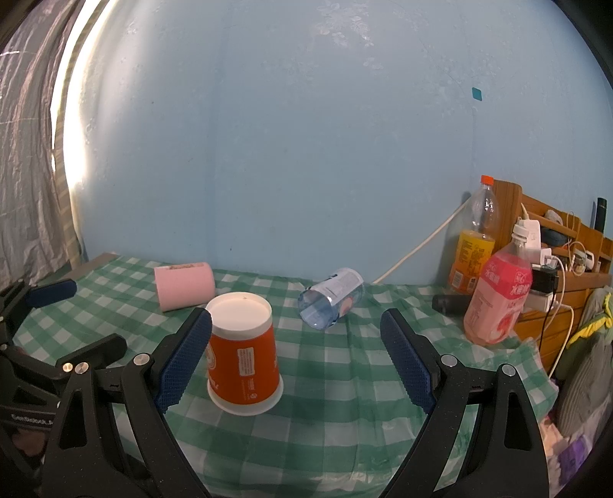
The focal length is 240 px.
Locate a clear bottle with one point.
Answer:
[331,299]

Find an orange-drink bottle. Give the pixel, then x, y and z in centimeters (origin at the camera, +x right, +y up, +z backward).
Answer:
[473,248], at (34.0, 0.0, -36.5)

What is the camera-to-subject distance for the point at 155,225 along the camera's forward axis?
0.483 metres

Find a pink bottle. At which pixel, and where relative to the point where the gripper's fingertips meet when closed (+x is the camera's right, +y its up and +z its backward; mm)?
(498, 299), offset (291, -37, -117)

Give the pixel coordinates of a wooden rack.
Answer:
[562,226]

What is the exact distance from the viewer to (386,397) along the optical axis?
21.5cm

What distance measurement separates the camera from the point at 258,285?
44.8 cm

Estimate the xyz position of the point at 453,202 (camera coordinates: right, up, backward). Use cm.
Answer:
(33.4, 9.9, -42.3)

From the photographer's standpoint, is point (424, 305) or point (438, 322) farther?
point (424, 305)

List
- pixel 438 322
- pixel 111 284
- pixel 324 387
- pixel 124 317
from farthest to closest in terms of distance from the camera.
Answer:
pixel 111 284, pixel 438 322, pixel 124 317, pixel 324 387

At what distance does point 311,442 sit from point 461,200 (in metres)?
0.515

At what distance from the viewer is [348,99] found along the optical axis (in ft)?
1.228

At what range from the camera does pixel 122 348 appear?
0.108m

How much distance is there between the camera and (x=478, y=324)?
277 millimetres

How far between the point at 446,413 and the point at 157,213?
57.9 cm

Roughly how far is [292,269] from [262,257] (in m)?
0.067

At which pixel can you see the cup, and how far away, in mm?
(243,351), 173 mm

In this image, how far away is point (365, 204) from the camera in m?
0.441

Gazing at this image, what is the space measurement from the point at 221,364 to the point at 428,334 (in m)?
0.301

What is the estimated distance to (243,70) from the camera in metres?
0.363

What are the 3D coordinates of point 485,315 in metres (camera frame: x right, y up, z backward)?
(0.286, -0.101, -0.265)

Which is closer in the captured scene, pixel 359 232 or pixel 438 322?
pixel 438 322
